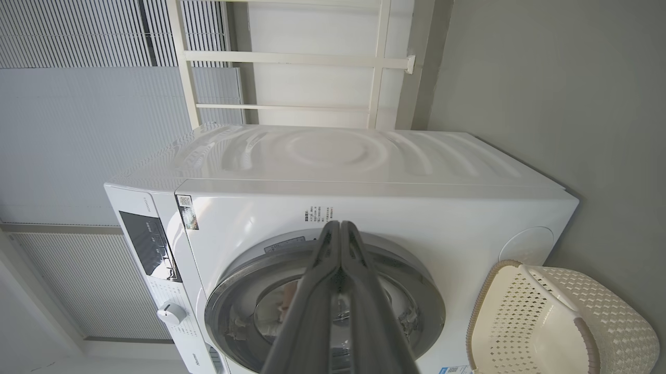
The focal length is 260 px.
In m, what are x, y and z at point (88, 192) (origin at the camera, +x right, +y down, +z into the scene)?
(-1.271, 0.041, 1.256)

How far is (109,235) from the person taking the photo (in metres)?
1.317

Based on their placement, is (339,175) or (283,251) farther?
(339,175)

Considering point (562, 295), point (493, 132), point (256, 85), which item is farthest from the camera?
point (256, 85)

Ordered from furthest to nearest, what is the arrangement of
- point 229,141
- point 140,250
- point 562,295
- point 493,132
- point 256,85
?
1. point 256,85
2. point 493,132
3. point 229,141
4. point 140,250
5. point 562,295

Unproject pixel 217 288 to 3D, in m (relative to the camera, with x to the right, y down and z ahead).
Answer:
(-0.191, 0.169, 0.410)

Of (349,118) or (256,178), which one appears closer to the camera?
(256,178)

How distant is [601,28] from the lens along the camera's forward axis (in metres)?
0.375

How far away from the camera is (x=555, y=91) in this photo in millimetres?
469

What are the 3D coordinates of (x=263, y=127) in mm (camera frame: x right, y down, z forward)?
(-184, -154, 664)

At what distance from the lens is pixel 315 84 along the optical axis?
3.530ft

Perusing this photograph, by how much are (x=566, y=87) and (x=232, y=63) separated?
1066mm

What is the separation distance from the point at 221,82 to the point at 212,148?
2.213 feet

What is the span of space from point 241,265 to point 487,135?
0.680m

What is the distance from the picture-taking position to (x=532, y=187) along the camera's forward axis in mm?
424

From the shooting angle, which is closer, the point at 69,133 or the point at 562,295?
the point at 562,295

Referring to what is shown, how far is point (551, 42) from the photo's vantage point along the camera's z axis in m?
0.476

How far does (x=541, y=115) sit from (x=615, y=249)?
0.923 feet

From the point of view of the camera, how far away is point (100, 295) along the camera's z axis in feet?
4.874

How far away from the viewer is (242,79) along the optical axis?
1.061 meters

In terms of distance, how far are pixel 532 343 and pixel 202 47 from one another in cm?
138.1

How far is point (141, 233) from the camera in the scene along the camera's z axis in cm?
41.3

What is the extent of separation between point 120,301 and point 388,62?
6.626ft
